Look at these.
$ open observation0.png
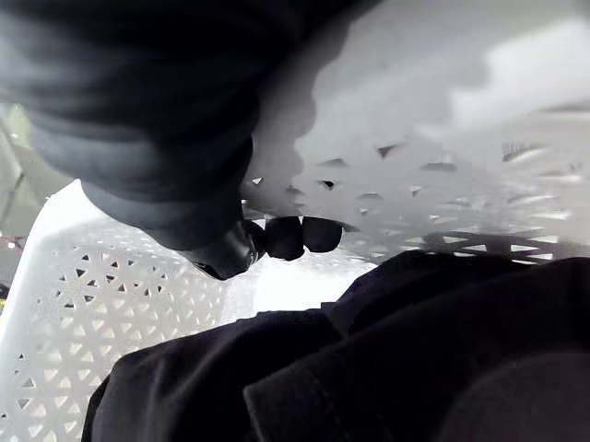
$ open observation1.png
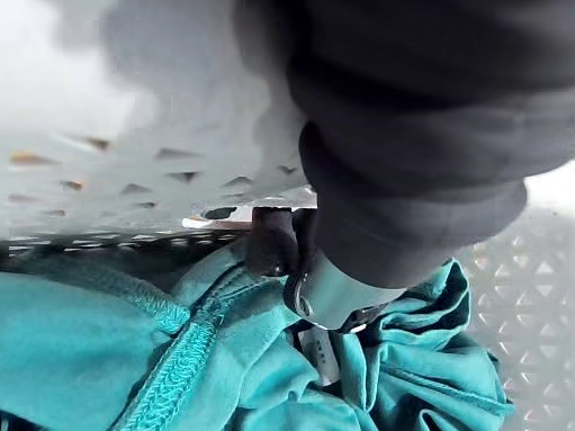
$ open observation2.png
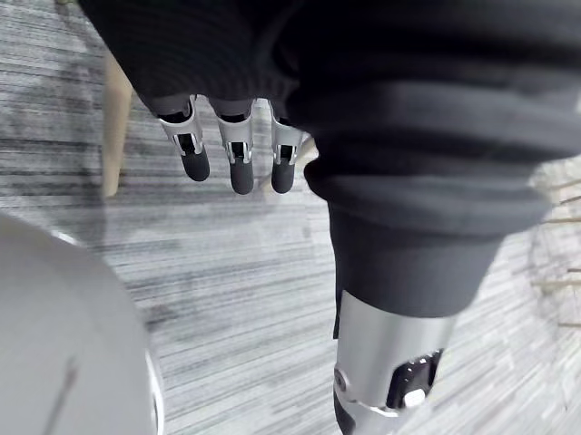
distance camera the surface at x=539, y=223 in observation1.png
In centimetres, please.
Its depth is about 16.7 centimetres.
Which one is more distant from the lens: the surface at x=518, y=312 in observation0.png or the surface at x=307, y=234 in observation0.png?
The surface at x=307, y=234 in observation0.png is the more distant one.
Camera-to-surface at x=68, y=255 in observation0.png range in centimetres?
17.0 centimetres or so.
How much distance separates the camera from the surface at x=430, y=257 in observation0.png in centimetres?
About 10.2 centimetres from the camera.
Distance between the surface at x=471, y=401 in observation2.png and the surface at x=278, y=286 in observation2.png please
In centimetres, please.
My estimate is 89.2 centimetres.
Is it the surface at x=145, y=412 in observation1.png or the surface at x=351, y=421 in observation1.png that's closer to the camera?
The surface at x=145, y=412 in observation1.png sits closer.
